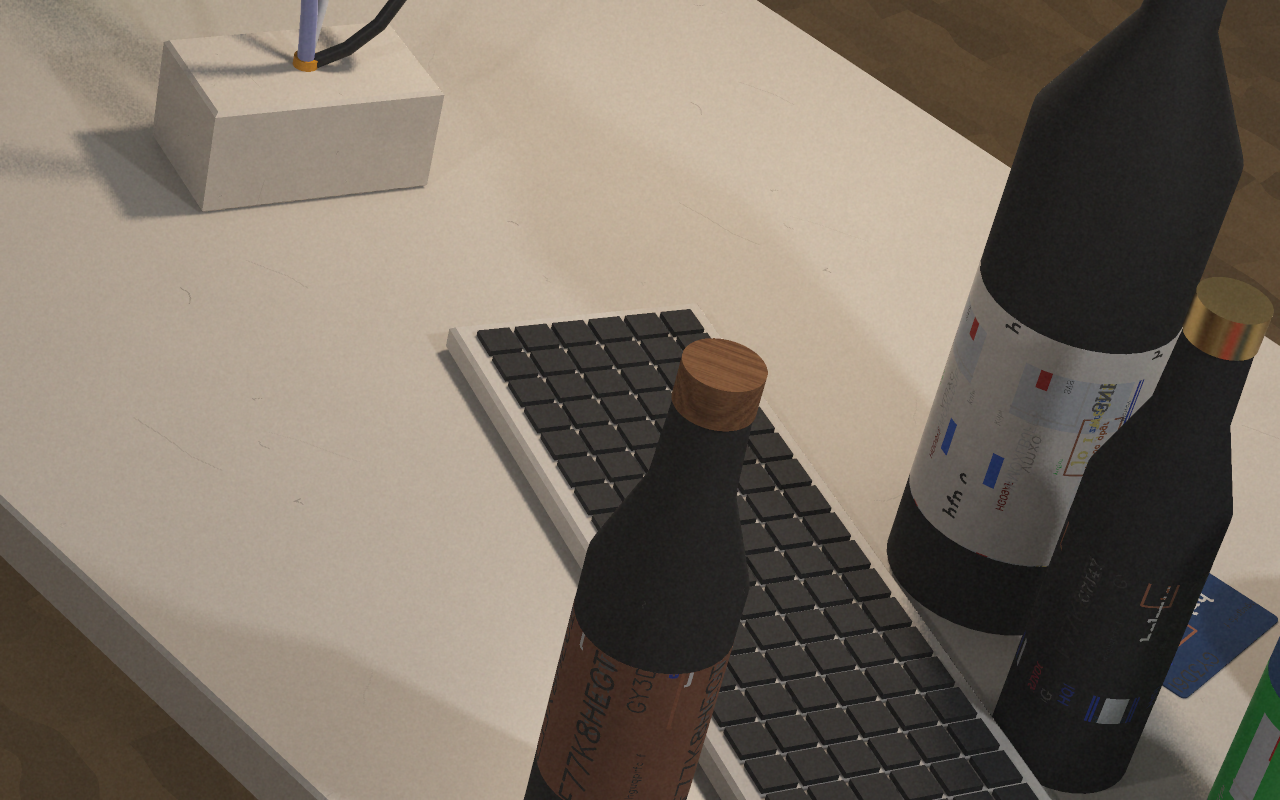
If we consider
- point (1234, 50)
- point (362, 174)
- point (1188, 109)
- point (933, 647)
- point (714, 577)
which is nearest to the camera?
point (714, 577)

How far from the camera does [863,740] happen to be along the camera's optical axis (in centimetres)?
120.0

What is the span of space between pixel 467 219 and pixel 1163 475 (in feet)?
1.490

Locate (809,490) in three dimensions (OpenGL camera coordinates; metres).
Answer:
(0.075, -0.040, -1.320)

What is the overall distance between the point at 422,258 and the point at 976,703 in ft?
1.217

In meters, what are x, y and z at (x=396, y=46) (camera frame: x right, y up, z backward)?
(-0.121, 0.176, -1.472)

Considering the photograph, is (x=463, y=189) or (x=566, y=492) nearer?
(x=566, y=492)

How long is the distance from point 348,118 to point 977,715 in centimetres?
43.6

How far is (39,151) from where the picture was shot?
143.7 centimetres

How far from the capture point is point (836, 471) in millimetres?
1363

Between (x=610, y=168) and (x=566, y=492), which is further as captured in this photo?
(x=610, y=168)

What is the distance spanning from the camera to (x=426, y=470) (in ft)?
4.274

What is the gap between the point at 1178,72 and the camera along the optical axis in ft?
3.771

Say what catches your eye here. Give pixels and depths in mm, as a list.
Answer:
- bottle [1134,556]: 1147 mm

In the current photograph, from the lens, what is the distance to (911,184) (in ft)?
5.182

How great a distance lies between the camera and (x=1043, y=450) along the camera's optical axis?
123.3cm

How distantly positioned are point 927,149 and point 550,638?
0.488m

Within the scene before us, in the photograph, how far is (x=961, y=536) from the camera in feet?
4.166
